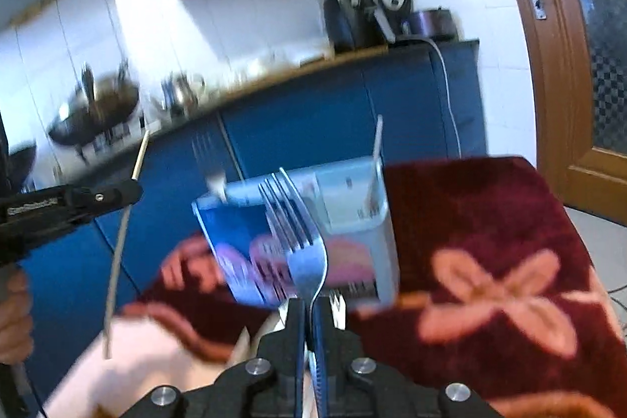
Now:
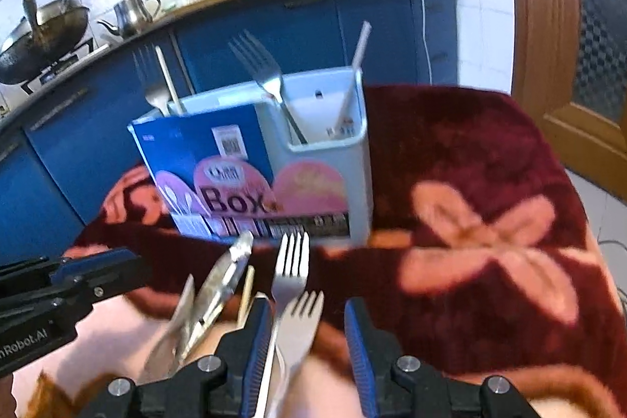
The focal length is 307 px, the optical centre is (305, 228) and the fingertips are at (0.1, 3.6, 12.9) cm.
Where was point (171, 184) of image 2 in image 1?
[230, 257]
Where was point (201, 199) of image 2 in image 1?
[256, 270]
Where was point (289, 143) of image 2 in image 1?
[327, 225]
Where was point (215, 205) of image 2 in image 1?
[268, 275]
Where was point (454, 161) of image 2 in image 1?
[469, 226]
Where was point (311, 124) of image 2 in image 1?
[344, 208]
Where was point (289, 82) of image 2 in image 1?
[324, 175]
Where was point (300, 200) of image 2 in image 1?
[336, 271]
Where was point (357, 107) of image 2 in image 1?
[380, 192]
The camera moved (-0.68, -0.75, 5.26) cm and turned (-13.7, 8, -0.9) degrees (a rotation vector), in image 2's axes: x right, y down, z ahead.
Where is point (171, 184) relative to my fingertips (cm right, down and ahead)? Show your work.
Match in image 1: (230, 257)
Lens distortion: too large to triangulate
Estimated depth ≈ 23.4 cm
Right of the camera ≈ -11.1 cm
Down from the camera ≈ -3.6 cm
Offset = (right, down, depth) − fingertips = (-11.1, -3.6, 23.4) − (0.1, 3.6, 12.9) = (-11.2, -7.2, 10.5) cm
If I closed now, would that point be between the fingertips? no
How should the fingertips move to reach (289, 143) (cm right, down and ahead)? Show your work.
Match in image 1: (327, 225)
Lens distortion: small
Corrected for the turn = (327, 225) rotated by (13.7, -8, 0.9) degrees = (285, 150)
Parallax in y = 150 − 143 = 7 px, too small to triangulate
Estimated depth ≈ 19.0 cm
Right of the camera ≈ -1.1 cm
Down from the camera ≈ -5.4 cm
Offset = (right, down, depth) − fingertips = (-1.1, -5.4, 19.0) − (0.1, 3.6, 12.9) = (-1.2, -9.0, 6.1) cm
If I closed now, would that point be between the fingertips? no
